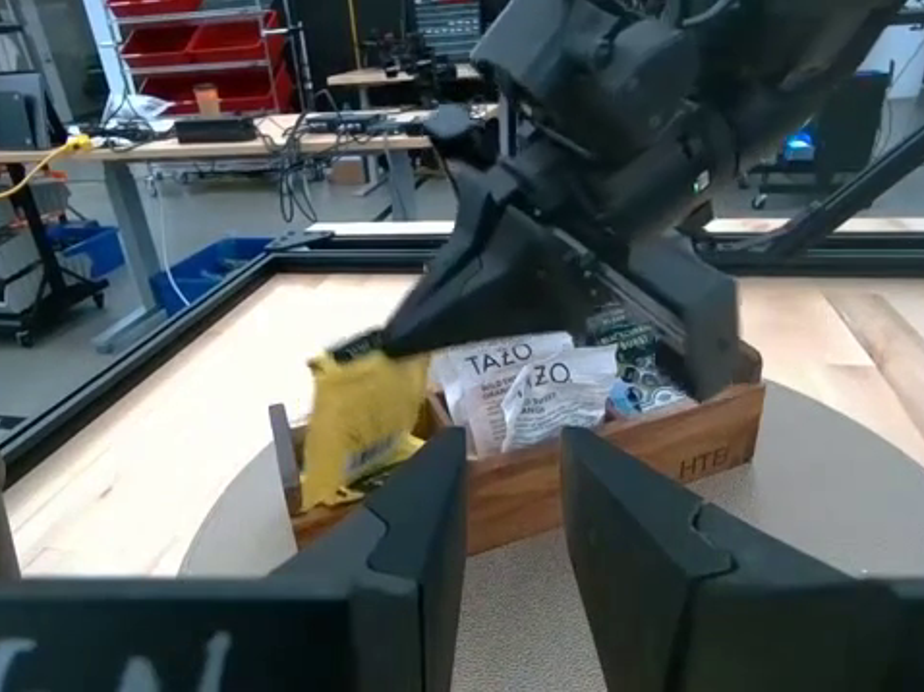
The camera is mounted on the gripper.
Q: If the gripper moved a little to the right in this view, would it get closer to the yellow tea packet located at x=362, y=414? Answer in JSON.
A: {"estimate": "no"}
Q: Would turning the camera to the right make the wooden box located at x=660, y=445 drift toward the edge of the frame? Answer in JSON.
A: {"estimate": "no"}
